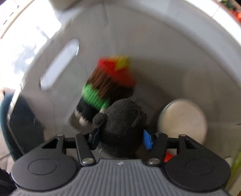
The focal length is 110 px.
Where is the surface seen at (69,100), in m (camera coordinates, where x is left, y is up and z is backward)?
(0.122, 0.003, -0.246)

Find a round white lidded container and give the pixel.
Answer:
(183, 120)

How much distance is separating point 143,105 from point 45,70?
28.3cm

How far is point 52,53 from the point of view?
266 millimetres

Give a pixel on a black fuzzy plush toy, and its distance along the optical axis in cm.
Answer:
[120,128], 11.4 cm

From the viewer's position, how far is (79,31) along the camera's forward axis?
0.268m

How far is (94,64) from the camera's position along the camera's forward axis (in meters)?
0.252

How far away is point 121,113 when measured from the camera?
12.1 centimetres

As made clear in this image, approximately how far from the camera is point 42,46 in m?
0.275

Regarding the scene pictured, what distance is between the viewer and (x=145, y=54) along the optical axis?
24.8 cm

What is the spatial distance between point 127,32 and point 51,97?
26.4 cm

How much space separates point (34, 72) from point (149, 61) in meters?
0.340

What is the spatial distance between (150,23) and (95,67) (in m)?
0.210

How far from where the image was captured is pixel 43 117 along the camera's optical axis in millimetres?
246

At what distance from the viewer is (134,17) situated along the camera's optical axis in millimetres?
264

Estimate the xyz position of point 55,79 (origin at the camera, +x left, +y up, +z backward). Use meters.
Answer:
(0.172, 0.059, -0.255)
